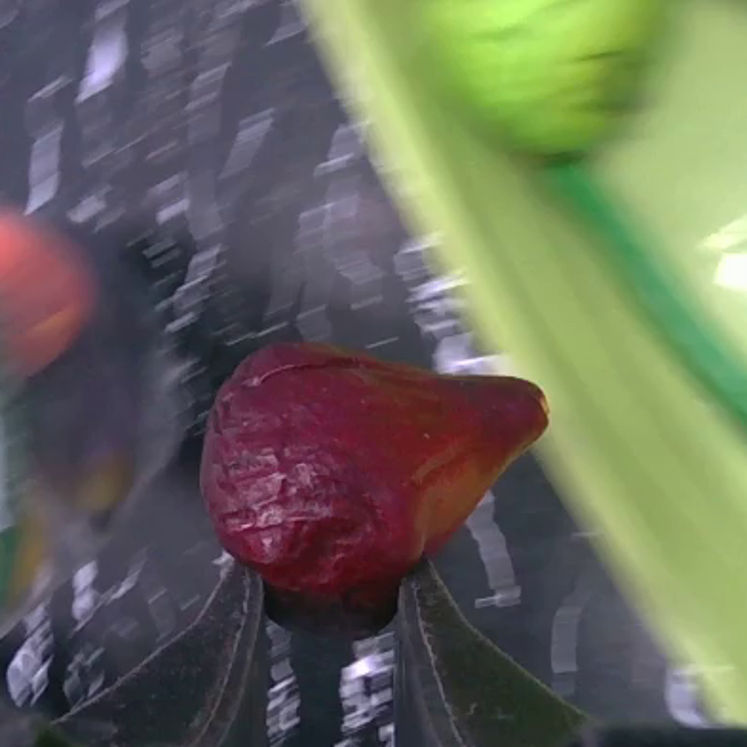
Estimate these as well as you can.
viewer distance to the dark red fruit at pixel (346, 466) (centimetres)	12.4
the dark red fruit at pixel (346, 466) span across (centimetres)	4.6
